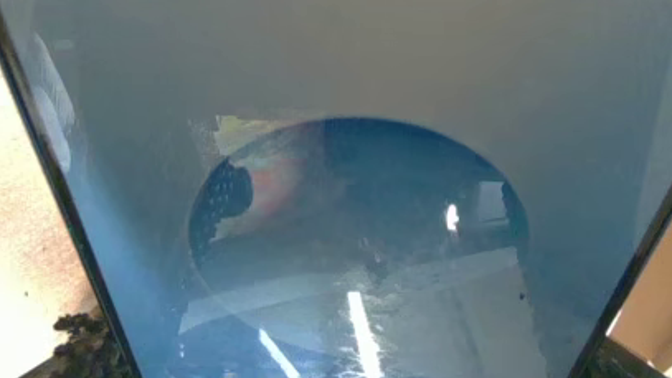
point (175,220) depth from viewpoint: 2.8 inches.
more distant: point (2,350) or point (397,159): Point (2,350).
range to point (517,258): 2.9 inches.
camera-nearest of point (190,231) and point (42,281): Point (190,231).
